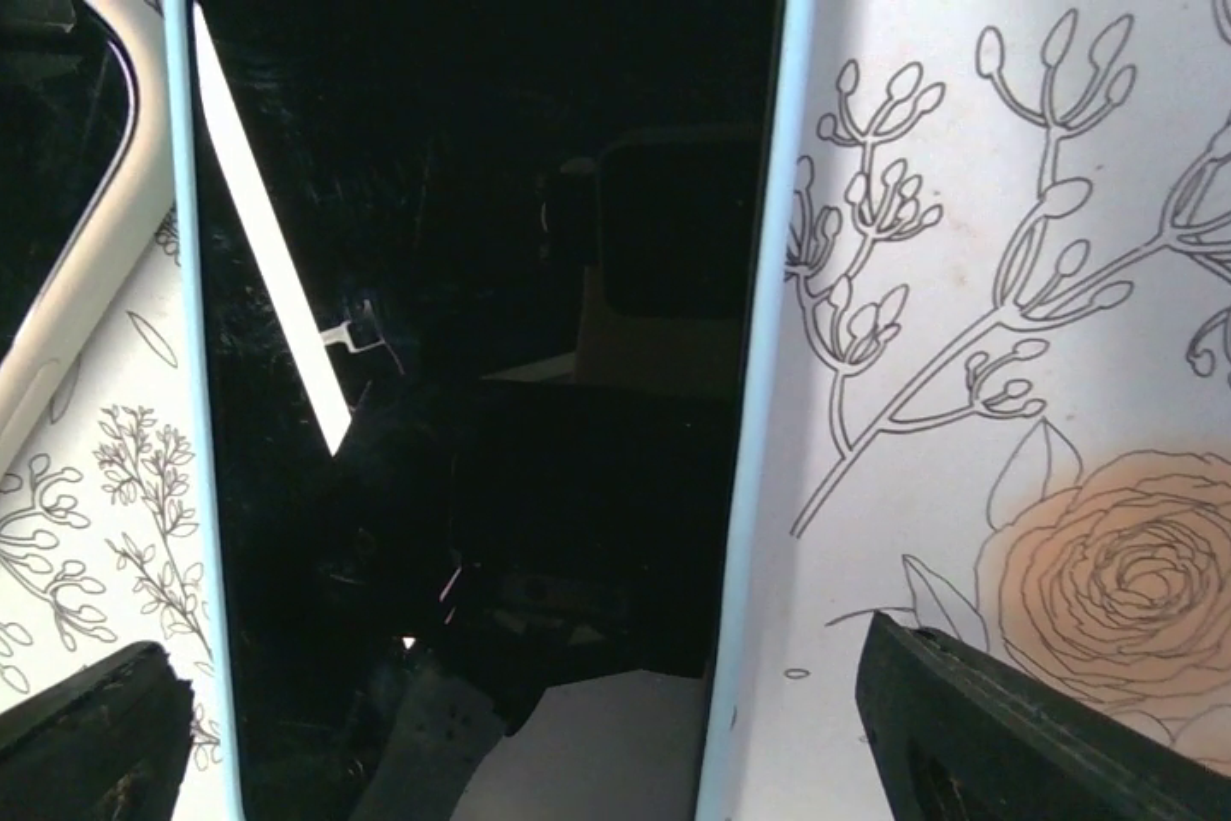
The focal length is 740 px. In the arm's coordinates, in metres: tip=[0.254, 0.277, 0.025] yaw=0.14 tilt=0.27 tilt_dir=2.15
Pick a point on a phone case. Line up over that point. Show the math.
Phone case: pixel (129, 206)
Where the gripper would land: (548, 631)
Gap right in the picture ≈ -0.058 m
Gap up in the picture ≈ 0.062 m
Picture right, in the arm's axes = (cos(yaw), sin(yaw)) = (cos(0.14), sin(0.14)) = (0.990, 0.140)
Picture up, in the arm's axes = (-sin(yaw), cos(yaw)) = (-0.140, 0.990)
Move = gap right × picture right + gap up × picture up = -0.058 × (0.990, 0.140) + 0.062 × (-0.140, 0.990) = (-0.066, 0.053) m
New position = tip + move = (0.254, 0.277) + (-0.066, 0.053) = (0.188, 0.330) m
Length of the move = √((-0.066)² + 0.053²) = 0.085 m
Lined up before the move (within 0.02 m)? 0.085 ≥ 0.02, so no
